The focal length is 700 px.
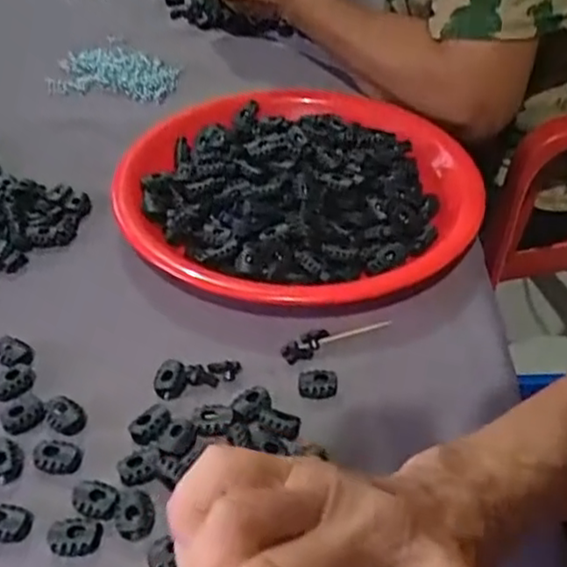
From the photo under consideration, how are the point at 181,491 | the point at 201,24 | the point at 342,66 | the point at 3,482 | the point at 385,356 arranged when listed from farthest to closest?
the point at 201,24
the point at 342,66
the point at 385,356
the point at 3,482
the point at 181,491

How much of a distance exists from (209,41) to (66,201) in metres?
0.28

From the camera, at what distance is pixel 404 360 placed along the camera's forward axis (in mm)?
407

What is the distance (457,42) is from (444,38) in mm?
17

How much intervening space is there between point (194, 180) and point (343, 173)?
0.351 feet

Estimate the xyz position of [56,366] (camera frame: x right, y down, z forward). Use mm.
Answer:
(-130, 48, 405)

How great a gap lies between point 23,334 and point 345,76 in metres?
0.39

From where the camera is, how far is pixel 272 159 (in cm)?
50.1

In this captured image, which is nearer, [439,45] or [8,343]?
[8,343]

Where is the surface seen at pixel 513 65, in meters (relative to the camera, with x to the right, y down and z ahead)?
(0.183, -0.173, 0.549)

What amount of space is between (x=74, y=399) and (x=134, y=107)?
1.033ft

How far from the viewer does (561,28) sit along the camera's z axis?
0.55 metres

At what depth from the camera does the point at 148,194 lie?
1.616 feet

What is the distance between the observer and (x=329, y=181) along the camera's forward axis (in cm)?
49.4

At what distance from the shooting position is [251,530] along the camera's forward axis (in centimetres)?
19.4

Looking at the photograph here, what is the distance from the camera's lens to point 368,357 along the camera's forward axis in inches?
15.97

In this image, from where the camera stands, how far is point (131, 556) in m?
0.31

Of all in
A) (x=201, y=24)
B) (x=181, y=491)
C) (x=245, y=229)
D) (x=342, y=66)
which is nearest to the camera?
(x=181, y=491)

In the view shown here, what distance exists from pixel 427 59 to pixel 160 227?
0.880 ft

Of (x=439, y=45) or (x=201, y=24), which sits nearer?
(x=439, y=45)

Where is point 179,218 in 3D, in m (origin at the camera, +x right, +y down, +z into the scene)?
(-0.071, -0.044, 0.480)

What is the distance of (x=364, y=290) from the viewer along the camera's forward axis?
417 millimetres
